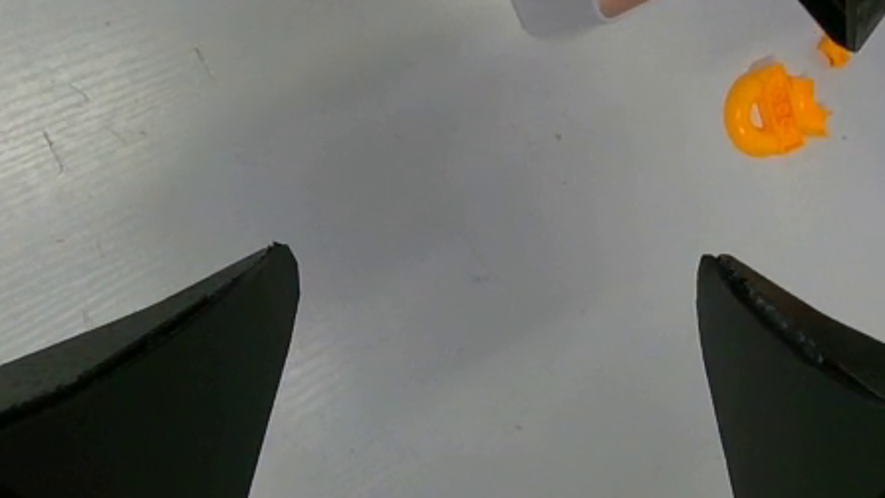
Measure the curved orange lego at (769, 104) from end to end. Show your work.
Actual size ~ 4.7 cm
Edge pixels: (754, 72), (791, 149)
Size in the image = sqrt((791 - 754)**2 + (149 - 72)**2) = 85 px
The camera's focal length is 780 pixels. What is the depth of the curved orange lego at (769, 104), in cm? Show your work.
Depth = focal length * actual size / size in the image = 780 * 4.7 / 85 = 43.1 cm
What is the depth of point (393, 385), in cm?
35.3
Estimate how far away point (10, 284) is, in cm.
29.1
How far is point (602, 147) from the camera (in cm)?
38.8
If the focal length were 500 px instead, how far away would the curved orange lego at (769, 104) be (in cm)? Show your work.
Depth = focal length * actual size / size in the image = 500 * 4.7 / 85 = 27.6 cm
